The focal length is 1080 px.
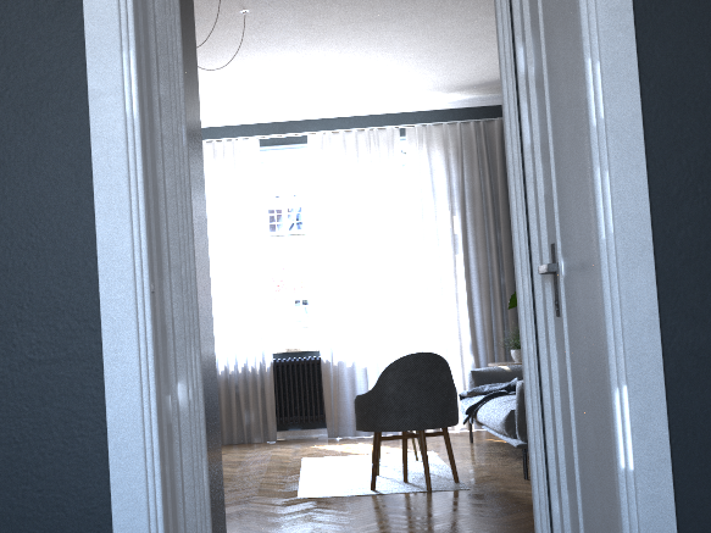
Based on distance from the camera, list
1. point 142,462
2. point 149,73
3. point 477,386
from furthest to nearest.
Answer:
point 477,386
point 149,73
point 142,462

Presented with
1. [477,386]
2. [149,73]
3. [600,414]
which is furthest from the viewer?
[477,386]

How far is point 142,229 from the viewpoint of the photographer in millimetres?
2328

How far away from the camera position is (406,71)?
8.75 metres

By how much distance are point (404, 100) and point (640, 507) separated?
25.7 ft

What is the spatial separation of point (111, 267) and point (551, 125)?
1.41 metres

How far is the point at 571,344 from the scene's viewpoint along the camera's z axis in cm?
305

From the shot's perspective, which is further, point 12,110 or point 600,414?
point 600,414

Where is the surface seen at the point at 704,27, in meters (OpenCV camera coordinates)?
(0.74, -0.51, 2.40)

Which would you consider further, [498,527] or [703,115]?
[498,527]

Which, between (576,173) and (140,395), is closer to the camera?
(140,395)

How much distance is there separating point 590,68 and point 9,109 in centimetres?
127

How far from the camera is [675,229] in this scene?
2.37 m

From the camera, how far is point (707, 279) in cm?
236

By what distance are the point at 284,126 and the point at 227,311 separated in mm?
1820

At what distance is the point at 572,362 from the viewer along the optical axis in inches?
120

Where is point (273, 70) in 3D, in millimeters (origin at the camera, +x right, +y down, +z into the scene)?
(-632, -1513, 8332)

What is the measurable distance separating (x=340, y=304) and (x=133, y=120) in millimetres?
7491

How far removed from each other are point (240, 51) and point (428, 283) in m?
3.08

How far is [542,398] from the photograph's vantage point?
325 centimetres

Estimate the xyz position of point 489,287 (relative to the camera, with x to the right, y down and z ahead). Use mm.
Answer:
(1190, 187, 9833)

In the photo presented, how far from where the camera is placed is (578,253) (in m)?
2.90

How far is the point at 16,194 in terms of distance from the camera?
2323 millimetres
